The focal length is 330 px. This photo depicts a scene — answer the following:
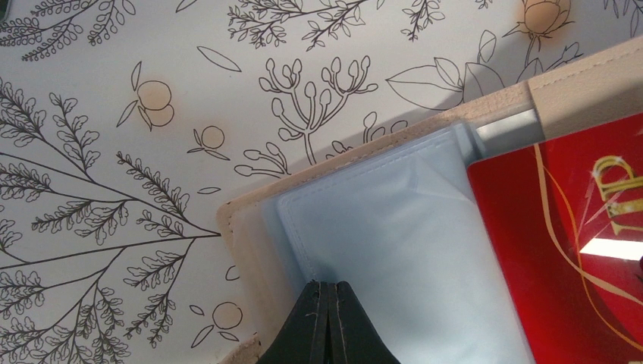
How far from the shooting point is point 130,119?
0.311 feet

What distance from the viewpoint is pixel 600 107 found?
0.101m

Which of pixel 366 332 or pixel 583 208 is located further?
pixel 583 208

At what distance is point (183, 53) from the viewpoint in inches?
3.76

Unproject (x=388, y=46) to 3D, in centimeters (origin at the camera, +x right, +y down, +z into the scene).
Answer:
(2.1, -4.2, 10.2)

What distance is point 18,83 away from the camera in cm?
9.1

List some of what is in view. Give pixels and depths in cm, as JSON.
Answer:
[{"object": "open card holder", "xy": [395, 228], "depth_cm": 10.0}, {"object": "red card", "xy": [562, 251], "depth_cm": 9.2}]

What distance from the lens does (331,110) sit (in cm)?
10.1

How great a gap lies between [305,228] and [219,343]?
4.5 centimetres

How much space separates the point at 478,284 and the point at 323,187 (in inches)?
2.26

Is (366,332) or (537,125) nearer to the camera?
(366,332)

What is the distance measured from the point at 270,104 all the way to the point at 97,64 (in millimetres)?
50

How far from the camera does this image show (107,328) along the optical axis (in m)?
0.097

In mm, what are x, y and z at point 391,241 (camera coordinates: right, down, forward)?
(21, 19, 101)

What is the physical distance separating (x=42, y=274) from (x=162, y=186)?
4.3 cm

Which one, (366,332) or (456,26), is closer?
(366,332)

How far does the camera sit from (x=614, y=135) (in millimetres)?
84

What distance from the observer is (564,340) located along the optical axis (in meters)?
0.097
